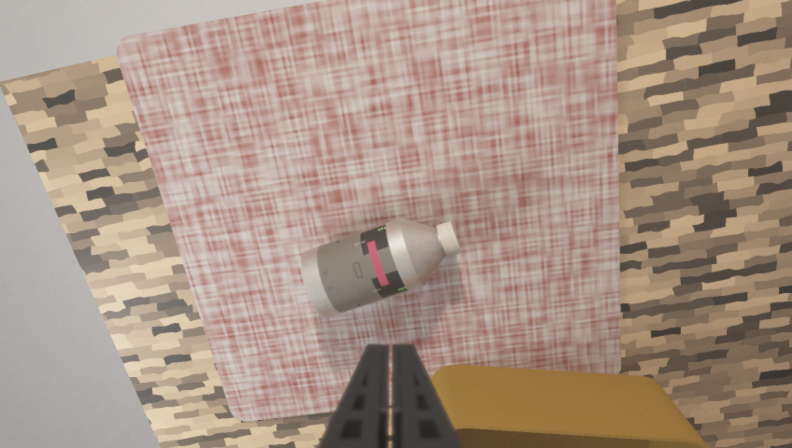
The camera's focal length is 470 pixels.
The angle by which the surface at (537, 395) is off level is 90 degrees.
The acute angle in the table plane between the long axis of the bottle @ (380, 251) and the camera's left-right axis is 21 degrees.
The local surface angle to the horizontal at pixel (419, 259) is 36 degrees.
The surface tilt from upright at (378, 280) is 84 degrees.
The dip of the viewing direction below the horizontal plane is 72 degrees.
